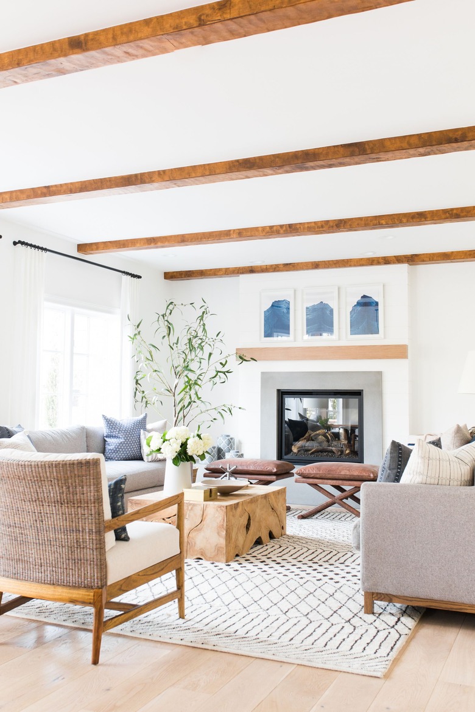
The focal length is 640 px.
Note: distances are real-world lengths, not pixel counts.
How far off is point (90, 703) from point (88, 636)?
0.68 meters

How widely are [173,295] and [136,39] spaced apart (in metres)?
5.77

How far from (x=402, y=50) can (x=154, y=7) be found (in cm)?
110

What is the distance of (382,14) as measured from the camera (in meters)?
2.56

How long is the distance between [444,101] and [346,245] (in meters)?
3.14

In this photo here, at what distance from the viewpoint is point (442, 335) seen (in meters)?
6.97

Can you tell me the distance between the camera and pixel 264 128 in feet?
12.1

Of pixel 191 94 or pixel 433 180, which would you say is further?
pixel 433 180

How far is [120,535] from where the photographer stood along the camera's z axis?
2.89 m

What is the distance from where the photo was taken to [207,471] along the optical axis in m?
6.34

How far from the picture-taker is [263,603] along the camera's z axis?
338 centimetres

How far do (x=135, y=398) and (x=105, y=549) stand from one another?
480 cm

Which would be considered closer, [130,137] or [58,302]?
[130,137]

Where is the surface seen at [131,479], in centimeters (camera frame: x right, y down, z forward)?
(-92, 106, 553)

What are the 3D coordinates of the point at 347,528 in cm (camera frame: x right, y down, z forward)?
(93, 146, 544)

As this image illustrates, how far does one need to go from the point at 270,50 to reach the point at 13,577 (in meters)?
2.57

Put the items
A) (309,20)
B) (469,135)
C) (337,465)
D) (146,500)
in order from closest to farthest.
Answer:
1. (309,20)
2. (469,135)
3. (146,500)
4. (337,465)

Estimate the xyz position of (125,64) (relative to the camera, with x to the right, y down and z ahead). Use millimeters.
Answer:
(-521, -1358, 2990)

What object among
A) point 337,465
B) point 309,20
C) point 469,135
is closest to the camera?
point 309,20

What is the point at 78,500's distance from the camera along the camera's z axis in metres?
2.64

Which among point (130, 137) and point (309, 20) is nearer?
point (309, 20)

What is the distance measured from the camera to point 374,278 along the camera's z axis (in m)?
7.07

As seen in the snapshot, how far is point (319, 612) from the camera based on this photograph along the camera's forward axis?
3.24 m
